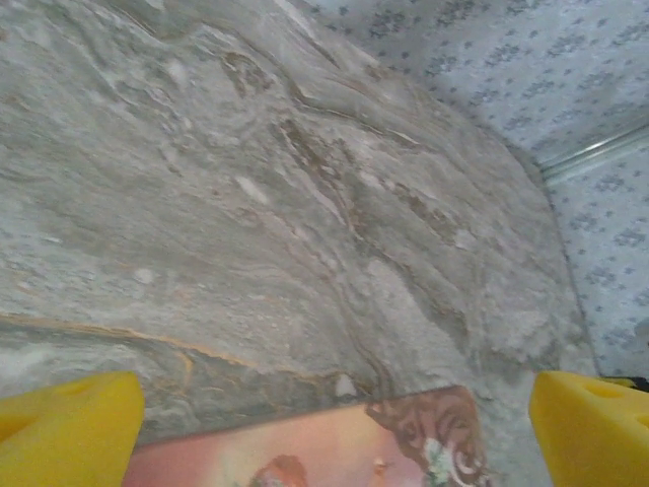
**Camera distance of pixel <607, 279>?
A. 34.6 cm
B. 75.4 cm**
B

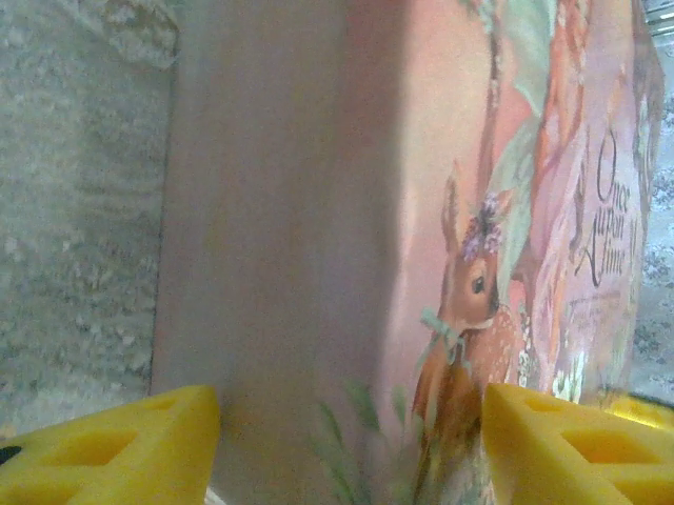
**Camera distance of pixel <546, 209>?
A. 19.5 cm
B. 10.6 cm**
B

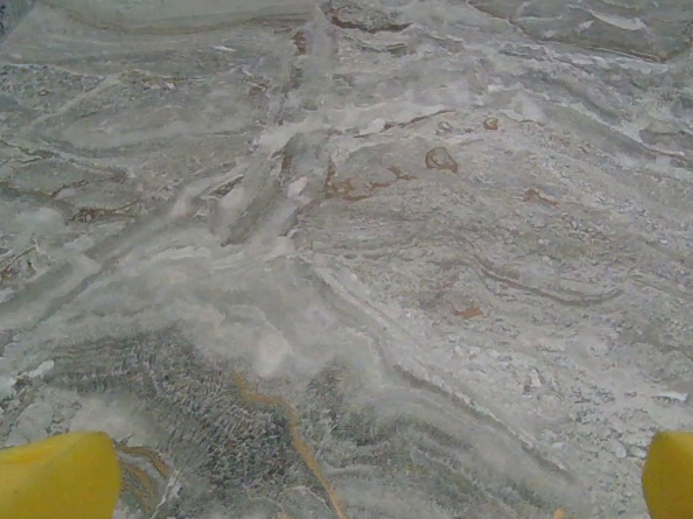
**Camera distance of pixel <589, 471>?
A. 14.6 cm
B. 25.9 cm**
A

